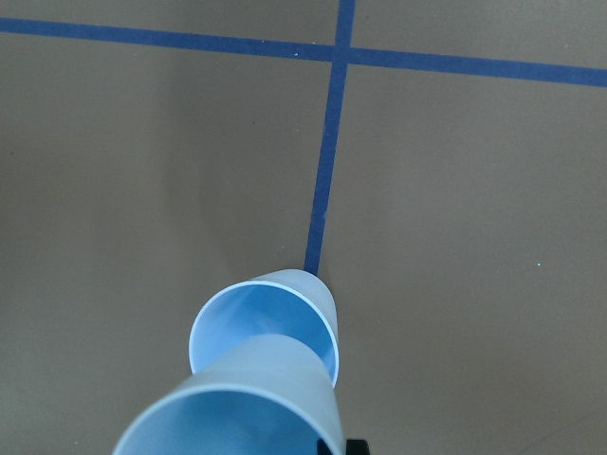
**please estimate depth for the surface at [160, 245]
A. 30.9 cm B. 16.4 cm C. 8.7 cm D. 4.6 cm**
A

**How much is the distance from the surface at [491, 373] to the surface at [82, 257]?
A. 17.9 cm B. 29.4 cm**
B

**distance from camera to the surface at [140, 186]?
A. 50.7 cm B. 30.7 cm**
B

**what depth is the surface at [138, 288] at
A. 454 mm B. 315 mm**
B

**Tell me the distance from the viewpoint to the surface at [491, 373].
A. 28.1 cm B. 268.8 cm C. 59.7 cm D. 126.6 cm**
A

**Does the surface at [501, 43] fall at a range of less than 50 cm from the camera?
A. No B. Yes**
B

